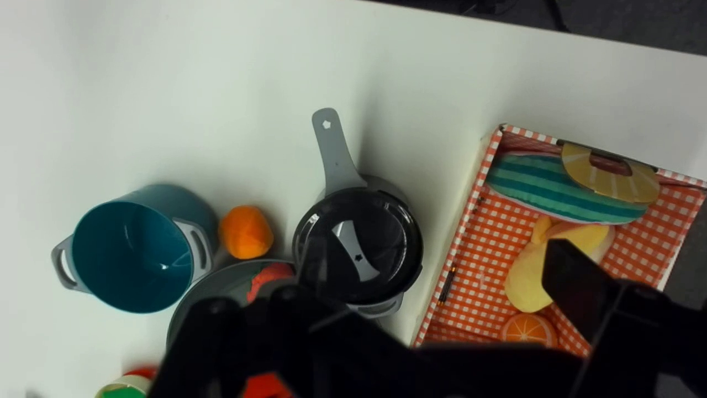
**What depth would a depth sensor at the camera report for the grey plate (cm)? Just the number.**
45.6

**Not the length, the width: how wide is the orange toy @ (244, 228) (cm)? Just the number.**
4.9

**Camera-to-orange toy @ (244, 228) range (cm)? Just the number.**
40.7

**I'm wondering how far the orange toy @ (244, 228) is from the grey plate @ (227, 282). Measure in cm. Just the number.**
8.7

